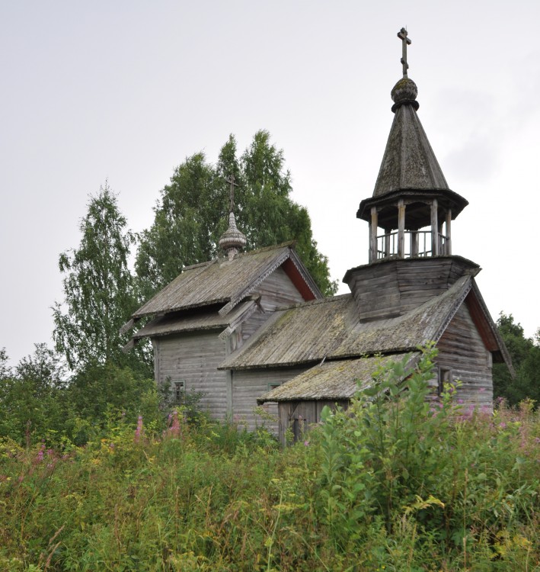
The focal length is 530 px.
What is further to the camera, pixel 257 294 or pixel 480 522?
pixel 257 294

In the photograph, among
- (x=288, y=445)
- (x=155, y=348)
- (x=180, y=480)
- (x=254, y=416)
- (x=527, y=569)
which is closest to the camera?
(x=527, y=569)

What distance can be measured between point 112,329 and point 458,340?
59.9 feet

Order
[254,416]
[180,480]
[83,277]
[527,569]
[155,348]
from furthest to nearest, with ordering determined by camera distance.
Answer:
[83,277] → [155,348] → [254,416] → [180,480] → [527,569]

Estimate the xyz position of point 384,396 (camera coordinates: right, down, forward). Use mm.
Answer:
(1048, 1009, 4895)

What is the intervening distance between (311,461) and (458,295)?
1041cm

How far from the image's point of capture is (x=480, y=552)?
3969mm

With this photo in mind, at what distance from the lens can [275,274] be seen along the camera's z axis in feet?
67.3

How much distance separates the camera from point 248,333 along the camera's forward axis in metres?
18.8

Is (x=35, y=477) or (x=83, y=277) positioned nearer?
(x=35, y=477)

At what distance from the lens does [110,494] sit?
5.86 metres

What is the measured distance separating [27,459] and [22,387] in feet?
25.7

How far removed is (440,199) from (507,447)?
1176cm

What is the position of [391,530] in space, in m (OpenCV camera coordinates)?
(0.98, 1.97, 4.31)

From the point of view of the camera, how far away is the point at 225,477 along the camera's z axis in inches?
235

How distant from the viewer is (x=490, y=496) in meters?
4.21

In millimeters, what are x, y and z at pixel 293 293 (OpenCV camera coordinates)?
(947, 290, 21406)

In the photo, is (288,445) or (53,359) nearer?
(288,445)

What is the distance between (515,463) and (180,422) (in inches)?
320

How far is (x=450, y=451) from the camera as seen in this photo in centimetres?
453

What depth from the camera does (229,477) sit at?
19.2 ft

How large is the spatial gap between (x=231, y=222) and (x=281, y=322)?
7330mm

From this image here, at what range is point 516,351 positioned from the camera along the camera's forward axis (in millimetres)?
42625
